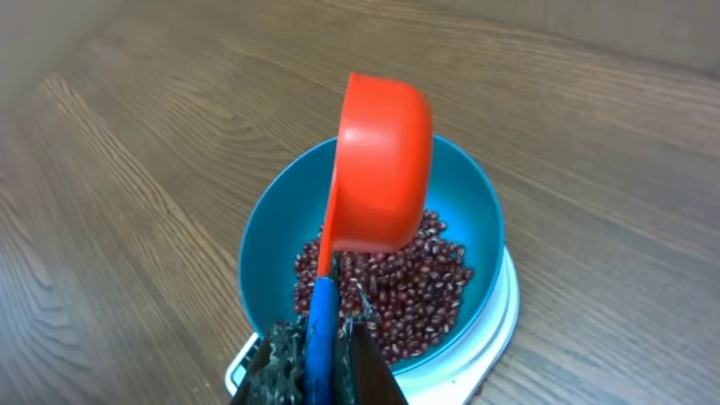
lateral gap from the fingertips to the bowl at (285,222) ... 3.8 centimeters to the left.
the bowl at (285,222) along-axis offset from fingertips ... 21.7 centimeters.
fingertip aim correction toward the scale at (438,385) ... 6.6 centimeters to the right / 16.2 centimeters down.
sensor-to-scale at (438,385) distance ... 28.0 centimeters.
